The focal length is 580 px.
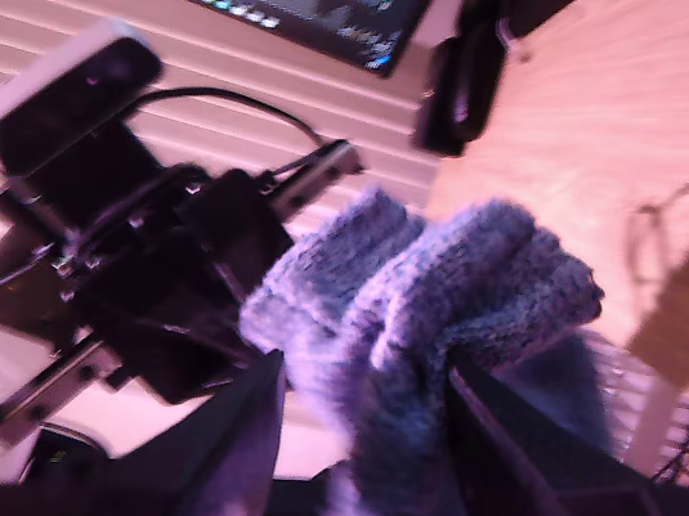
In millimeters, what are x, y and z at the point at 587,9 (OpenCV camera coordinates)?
(240, -245, 569)

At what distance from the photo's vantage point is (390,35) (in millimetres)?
800

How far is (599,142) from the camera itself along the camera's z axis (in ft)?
1.625

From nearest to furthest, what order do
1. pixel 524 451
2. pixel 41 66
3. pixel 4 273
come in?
pixel 524 451, pixel 41 66, pixel 4 273

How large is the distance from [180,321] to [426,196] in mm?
832

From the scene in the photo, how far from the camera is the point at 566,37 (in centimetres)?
59.9

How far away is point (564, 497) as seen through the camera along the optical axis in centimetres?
7.4

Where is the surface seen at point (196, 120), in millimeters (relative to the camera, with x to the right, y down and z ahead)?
(-241, -225, 951)

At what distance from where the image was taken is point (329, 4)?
782mm

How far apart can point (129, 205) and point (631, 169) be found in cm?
36.8

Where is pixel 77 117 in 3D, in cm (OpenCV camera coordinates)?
(-10.7, -5.7, 23.6)

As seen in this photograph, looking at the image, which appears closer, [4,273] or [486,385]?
[486,385]

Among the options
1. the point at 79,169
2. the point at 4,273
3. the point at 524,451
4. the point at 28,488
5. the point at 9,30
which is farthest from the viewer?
the point at 9,30

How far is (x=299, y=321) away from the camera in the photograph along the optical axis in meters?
0.156

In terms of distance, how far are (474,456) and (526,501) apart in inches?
0.87

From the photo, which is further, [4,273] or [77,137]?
[4,273]

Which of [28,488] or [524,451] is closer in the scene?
[28,488]

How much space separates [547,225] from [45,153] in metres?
0.441

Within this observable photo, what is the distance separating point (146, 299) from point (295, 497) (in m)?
0.317

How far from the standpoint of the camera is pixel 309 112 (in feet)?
3.196

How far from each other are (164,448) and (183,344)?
14.4 cm

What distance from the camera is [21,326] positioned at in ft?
1.086

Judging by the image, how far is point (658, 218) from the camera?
401 millimetres
